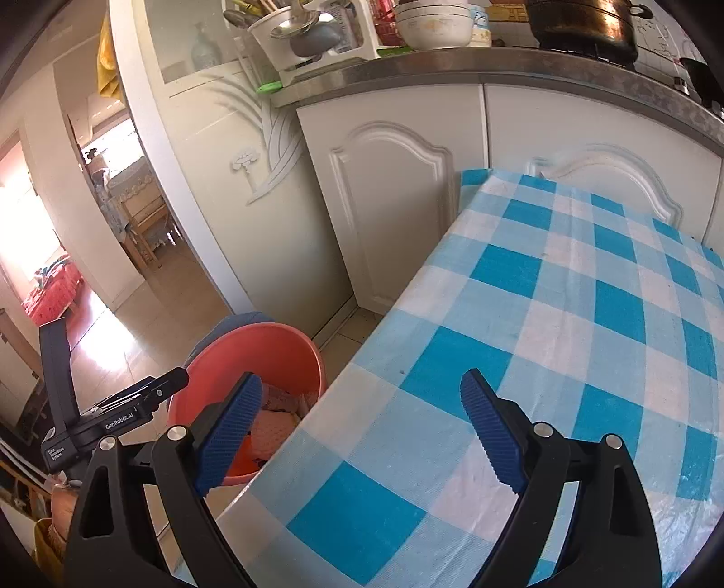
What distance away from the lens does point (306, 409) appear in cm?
41.7

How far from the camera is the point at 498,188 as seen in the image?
327 mm

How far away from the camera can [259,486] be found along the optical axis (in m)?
0.134

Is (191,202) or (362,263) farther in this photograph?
(362,263)

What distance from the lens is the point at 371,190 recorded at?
22.01 inches

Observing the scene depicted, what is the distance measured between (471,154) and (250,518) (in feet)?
1.675

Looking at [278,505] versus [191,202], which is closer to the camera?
[278,505]

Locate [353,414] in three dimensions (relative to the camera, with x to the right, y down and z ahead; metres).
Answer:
(-0.007, 0.071, 0.161)

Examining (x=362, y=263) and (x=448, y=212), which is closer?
(x=448, y=212)

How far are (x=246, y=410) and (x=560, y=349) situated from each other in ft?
0.629

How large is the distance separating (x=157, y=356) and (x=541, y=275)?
1.614 meters

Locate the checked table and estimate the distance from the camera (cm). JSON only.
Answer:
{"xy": [565, 316], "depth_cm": 17.2}

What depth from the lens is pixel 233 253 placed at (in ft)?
1.982

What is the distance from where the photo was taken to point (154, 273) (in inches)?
75.38

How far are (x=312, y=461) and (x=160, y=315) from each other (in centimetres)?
181.9

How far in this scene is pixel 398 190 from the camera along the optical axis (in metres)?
0.519

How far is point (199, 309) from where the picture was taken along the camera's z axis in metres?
1.364

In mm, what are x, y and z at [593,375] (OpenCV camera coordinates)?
(154, 51, 135)
